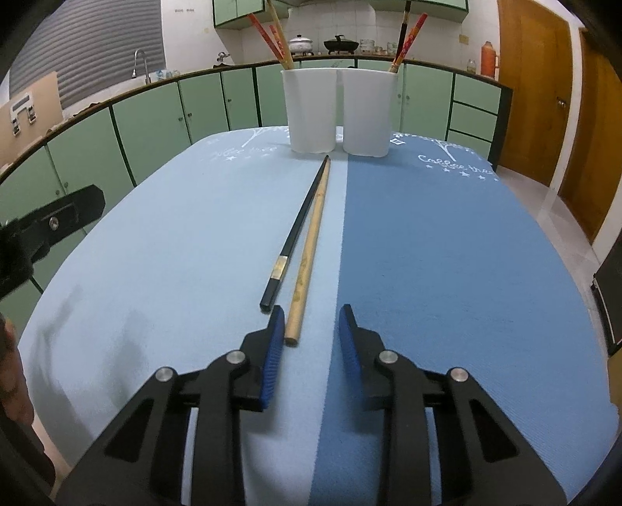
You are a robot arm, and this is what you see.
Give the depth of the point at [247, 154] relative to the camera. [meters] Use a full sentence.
In camera coordinates, the point at [247, 154] has a depth of 0.333m.
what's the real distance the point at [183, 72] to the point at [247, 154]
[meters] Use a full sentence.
The direct distance between the point at [183, 72] and the point at [247, 154] works out to 2.182m.
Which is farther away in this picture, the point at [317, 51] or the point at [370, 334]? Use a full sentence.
From the camera's viewpoint, the farther of the point at [317, 51] and the point at [370, 334] is the point at [317, 51].
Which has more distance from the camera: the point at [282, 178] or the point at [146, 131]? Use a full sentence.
Measured from the camera, the farther of the point at [146, 131] and the point at [282, 178] is the point at [146, 131].
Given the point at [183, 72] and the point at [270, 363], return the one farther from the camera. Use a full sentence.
Of the point at [183, 72] and the point at [270, 363], the one with the larger depth is the point at [183, 72].
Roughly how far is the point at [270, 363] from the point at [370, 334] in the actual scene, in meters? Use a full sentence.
distance from the point at [270, 363] to the point at [370, 334] is roughly 0.041m
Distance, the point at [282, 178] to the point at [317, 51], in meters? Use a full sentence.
The actual distance between the point at [282, 178] and the point at [317, 51] is close to 2.329m.
